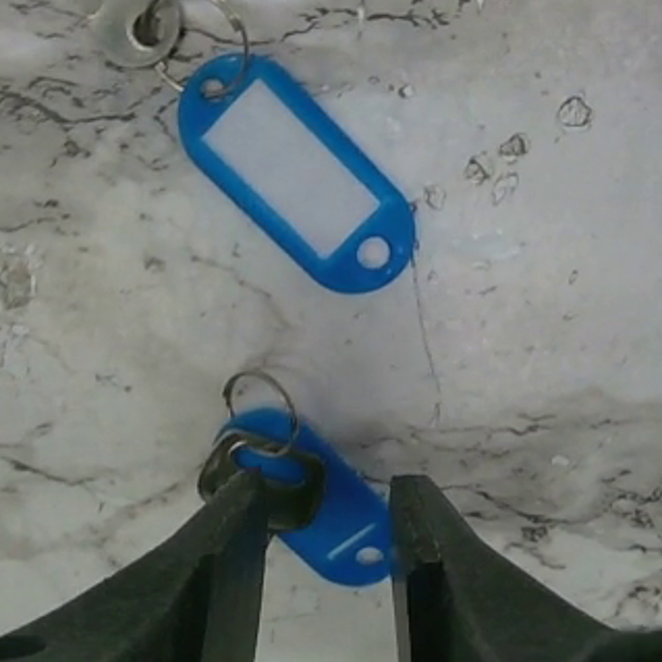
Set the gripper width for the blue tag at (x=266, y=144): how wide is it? 2.2 cm
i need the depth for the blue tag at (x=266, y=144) 13.9 cm
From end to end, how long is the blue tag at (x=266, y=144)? 4.8 cm
